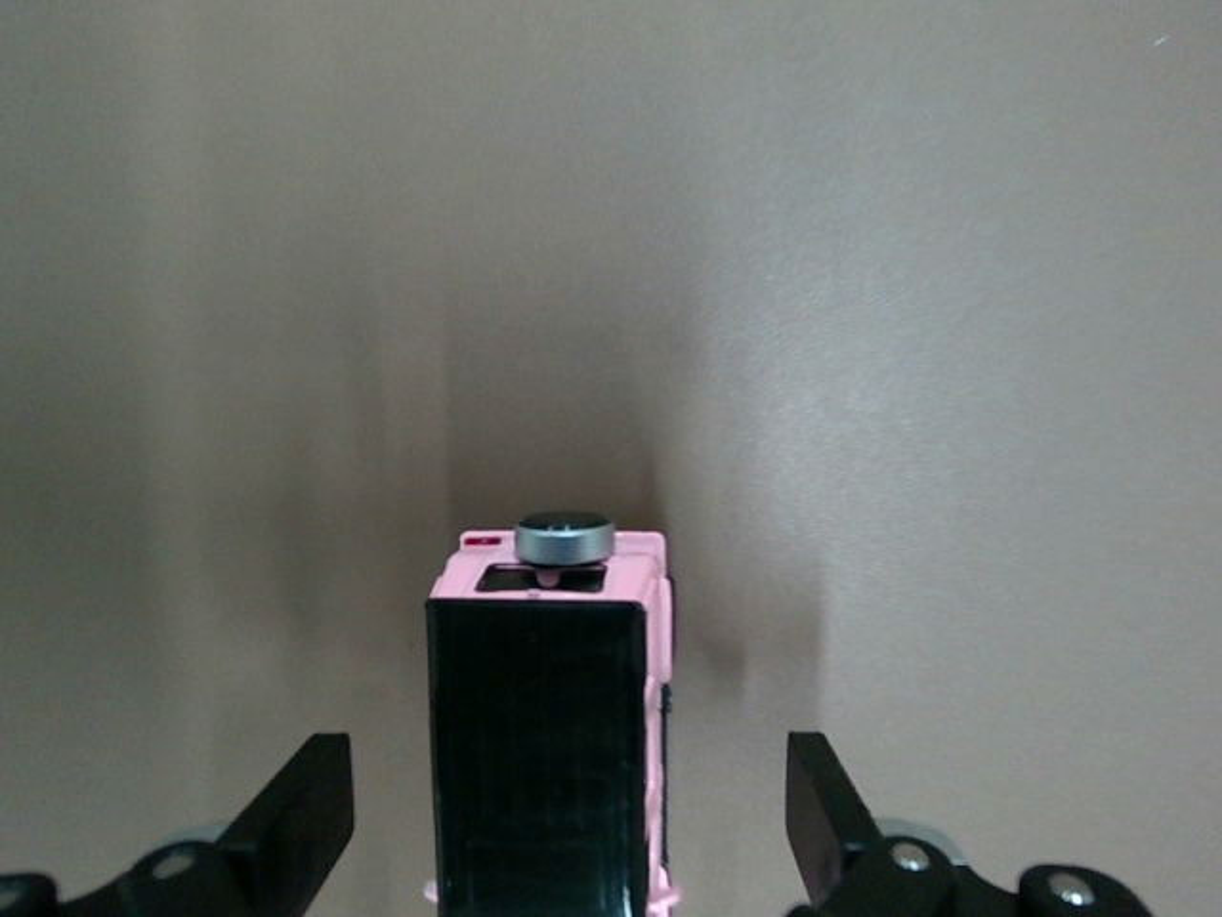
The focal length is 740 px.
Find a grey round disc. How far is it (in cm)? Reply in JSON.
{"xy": [568, 539], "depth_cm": 14.8}
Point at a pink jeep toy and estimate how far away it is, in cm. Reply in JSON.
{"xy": [556, 746], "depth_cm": 13.8}
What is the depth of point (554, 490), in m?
0.186
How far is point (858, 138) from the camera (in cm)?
17.2
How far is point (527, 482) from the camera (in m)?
0.186
